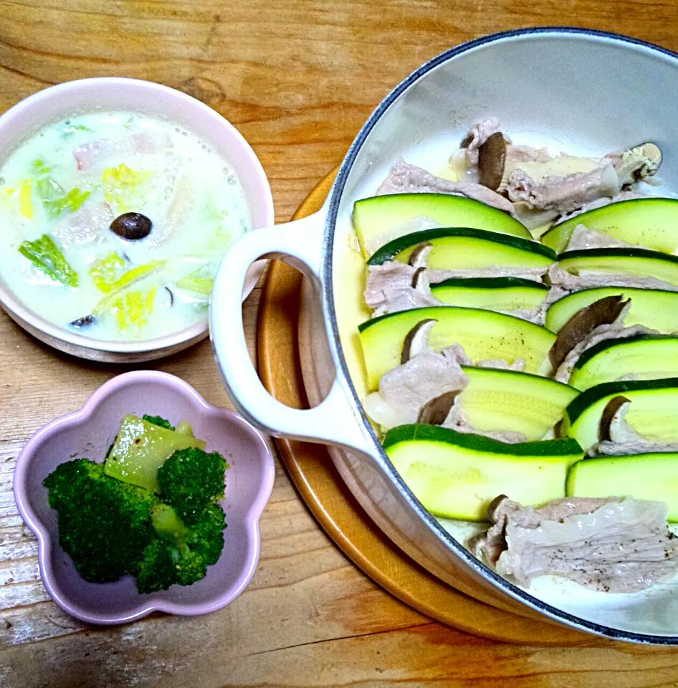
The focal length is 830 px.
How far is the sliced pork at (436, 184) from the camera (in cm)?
44.5
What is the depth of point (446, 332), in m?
0.400
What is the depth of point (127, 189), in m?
0.425
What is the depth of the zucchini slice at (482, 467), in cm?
37.2
